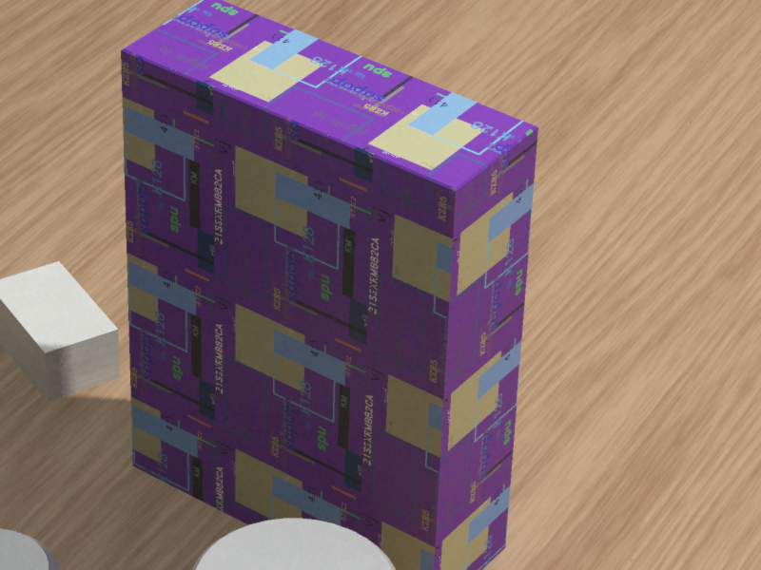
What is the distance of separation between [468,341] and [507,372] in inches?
1.88

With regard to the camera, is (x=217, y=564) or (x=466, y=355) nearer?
(x=217, y=564)

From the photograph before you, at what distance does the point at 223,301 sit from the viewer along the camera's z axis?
1.133 meters

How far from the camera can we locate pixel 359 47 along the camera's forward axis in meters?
1.533

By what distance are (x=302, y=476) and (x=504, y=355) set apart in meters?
0.109

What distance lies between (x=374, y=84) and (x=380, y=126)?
3.2cm

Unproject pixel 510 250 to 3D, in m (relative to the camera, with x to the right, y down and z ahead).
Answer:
(0.052, -0.014, 1.080)

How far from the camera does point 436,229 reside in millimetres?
1038

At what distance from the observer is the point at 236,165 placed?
3.571 ft

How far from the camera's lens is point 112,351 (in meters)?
1.268

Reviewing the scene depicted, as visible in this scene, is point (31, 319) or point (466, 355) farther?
point (31, 319)

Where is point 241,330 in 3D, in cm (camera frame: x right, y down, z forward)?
(-5.9, 1.9, 113.5)

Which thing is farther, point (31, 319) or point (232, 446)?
point (31, 319)

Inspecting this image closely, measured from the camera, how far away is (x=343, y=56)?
1.097 meters

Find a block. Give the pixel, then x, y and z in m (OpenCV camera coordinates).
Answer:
[56, 332], at (-0.151, 0.022, 1.259)

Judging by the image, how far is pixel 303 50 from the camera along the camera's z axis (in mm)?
1100

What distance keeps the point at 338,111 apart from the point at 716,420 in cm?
29.9

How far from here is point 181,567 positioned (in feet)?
3.847
